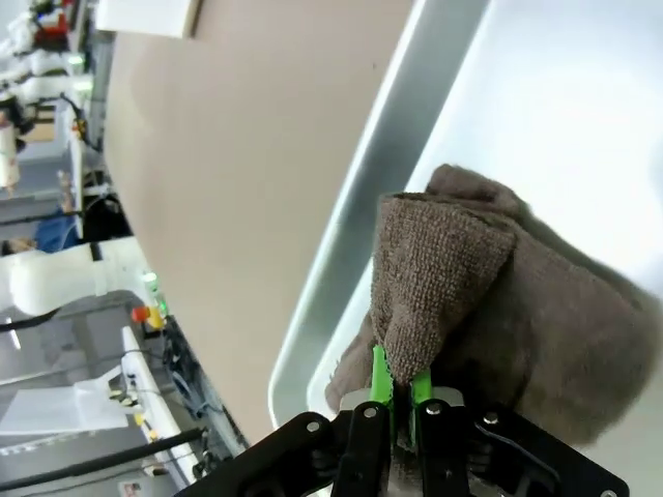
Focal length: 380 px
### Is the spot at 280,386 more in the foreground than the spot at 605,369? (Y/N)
N

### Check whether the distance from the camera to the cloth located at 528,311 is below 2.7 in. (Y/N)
N

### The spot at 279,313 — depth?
approx. 10.6 in

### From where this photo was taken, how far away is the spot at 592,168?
approx. 4.3 in

